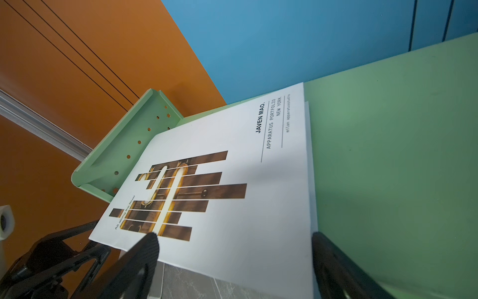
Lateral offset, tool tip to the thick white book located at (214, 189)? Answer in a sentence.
I'd say 15 mm to the left.
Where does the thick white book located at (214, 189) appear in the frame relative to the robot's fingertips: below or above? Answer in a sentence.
The thick white book located at (214, 189) appears above the robot's fingertips in the frame.
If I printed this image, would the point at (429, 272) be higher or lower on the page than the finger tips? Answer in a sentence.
In the image, the point at (429, 272) appears lower than the finger tips.
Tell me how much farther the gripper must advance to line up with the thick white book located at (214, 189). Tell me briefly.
The thick white book located at (214, 189): 60 mm.
